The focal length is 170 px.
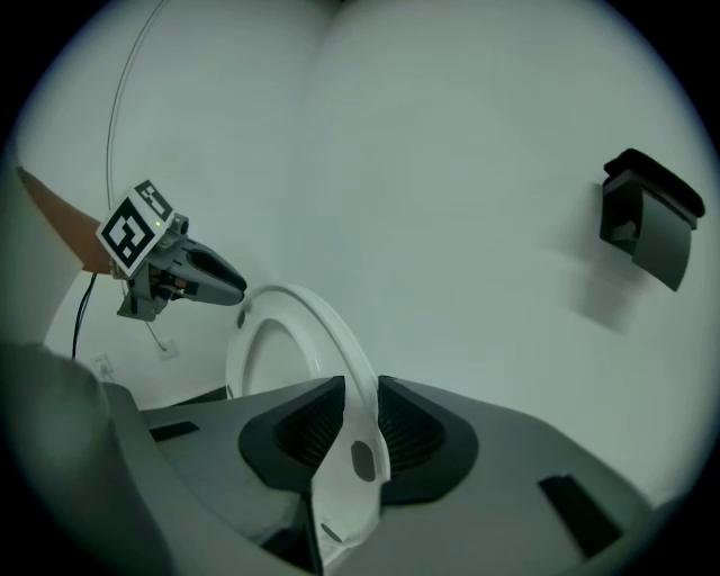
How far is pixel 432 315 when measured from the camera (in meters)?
0.286

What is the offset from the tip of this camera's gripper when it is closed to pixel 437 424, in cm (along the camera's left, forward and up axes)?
(-3.6, -5.5, 0.2)

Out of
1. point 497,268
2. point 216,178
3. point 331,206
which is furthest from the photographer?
point 216,178

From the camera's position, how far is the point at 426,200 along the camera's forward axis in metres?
0.290

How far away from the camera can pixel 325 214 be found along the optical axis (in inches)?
15.57

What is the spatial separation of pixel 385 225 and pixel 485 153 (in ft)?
0.845

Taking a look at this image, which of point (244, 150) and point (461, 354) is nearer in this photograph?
point (461, 354)

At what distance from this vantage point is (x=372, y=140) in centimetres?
34.4

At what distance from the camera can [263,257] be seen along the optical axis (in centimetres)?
49.2

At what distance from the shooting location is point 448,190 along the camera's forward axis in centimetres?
27.1

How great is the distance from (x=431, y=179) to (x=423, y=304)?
0.244 m

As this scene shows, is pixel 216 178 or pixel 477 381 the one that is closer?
pixel 477 381

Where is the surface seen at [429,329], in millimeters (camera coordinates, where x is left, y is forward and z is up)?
(-122, 287, -67)

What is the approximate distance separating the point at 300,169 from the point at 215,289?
18.32 inches

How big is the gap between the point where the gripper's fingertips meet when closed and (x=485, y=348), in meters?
0.262

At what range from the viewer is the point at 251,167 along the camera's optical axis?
47.3 centimetres

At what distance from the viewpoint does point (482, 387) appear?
0.240 metres

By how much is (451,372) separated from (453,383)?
21mm

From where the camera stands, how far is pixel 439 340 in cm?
27.9

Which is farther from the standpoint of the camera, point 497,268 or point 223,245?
point 223,245

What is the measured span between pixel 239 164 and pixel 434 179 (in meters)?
0.669

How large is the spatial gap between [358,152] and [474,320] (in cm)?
45.8

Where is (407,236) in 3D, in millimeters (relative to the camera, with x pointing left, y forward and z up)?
(-90, 308, 103)

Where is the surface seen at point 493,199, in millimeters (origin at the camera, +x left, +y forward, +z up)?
(-235, 235, 162)

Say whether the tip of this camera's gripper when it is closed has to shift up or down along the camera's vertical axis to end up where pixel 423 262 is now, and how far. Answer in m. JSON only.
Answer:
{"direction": "up", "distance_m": 0.105}

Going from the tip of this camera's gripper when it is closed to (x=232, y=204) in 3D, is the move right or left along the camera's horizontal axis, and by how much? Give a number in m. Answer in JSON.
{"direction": "left", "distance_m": 0.443}

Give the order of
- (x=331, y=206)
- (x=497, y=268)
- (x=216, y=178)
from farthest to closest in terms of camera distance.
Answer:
1. (x=216, y=178)
2. (x=331, y=206)
3. (x=497, y=268)
